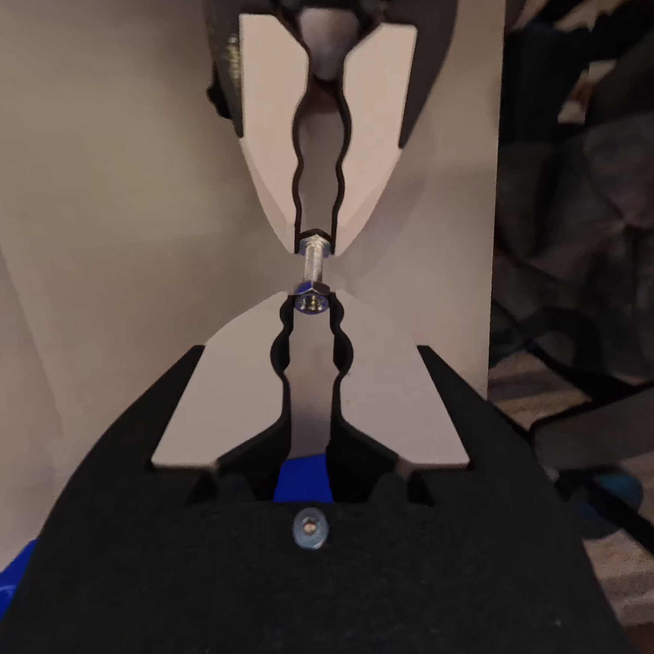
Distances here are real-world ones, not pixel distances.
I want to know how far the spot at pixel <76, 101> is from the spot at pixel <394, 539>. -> About 32.0 centimeters.
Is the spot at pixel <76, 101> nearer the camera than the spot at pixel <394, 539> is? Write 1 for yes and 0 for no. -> 0
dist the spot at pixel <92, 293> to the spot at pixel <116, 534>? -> Just about 26.3 centimeters.
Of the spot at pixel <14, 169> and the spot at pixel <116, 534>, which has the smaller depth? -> the spot at pixel <116, 534>
